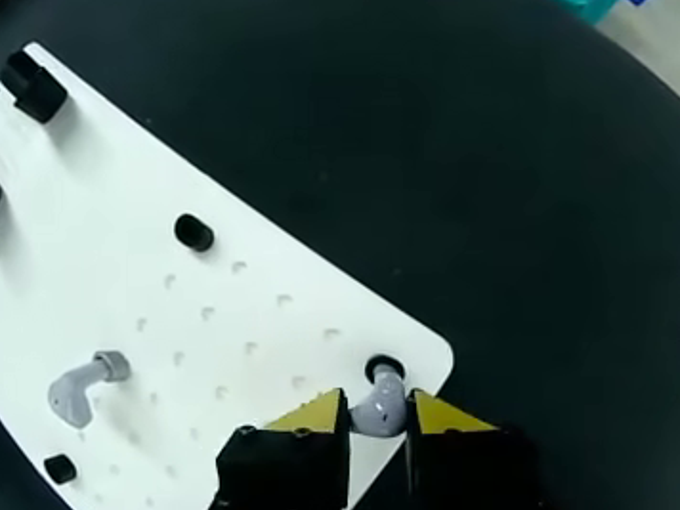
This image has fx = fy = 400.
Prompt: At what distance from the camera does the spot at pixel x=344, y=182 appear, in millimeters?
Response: 150

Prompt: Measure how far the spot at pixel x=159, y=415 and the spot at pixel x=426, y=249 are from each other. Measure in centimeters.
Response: 11.7

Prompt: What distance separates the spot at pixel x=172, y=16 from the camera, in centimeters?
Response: 17.5

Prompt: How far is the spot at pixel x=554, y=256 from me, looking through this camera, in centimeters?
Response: 14.0

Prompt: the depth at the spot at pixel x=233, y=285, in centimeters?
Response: 13.8

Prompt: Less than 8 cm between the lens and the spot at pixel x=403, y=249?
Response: no

